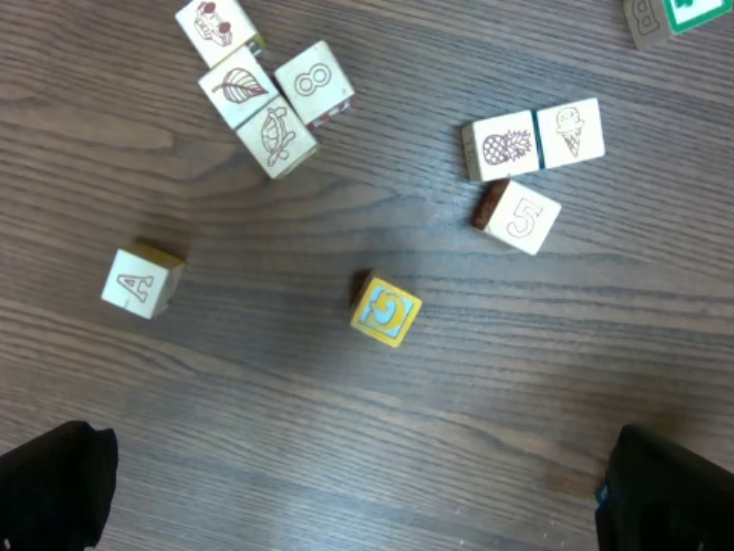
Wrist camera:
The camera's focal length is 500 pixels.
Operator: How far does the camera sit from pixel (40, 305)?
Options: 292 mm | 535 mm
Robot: 292 mm
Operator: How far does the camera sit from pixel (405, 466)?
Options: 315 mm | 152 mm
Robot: 315 mm
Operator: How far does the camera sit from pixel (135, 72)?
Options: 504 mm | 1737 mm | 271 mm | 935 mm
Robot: 271 mm
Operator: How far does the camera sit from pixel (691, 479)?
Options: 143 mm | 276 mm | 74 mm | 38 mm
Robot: 74 mm
